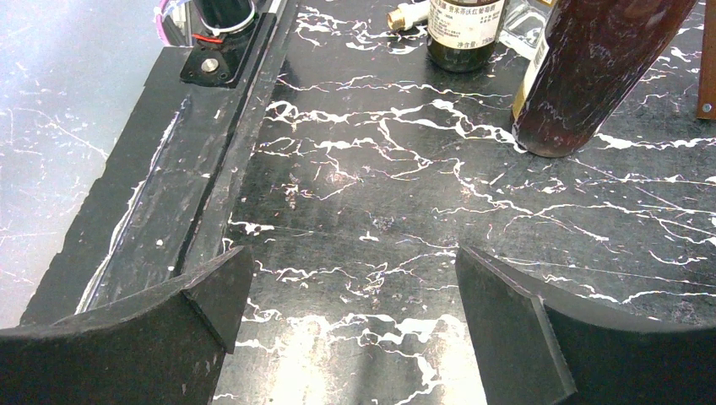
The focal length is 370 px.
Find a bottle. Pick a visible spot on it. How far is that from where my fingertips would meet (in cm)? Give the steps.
Where the fingertips would meet: pixel (354, 253), depth ≈ 14.9 cm
Bottle: pixel (604, 38), depth ≈ 22.7 cm
Ahead = object depth - fingertip depth = 22.7 - 14.9 = 7.8 cm
Right of the fingertips ≈ 15.6 cm
Down from the fingertips ≈ -12.4 cm
Distance = √(ahead² + right² + down²) = √(7.8² + 15.6² + (-12.4)²) = 21.4 cm
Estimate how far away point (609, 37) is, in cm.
22.5
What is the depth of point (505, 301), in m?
0.099
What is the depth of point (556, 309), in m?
0.079
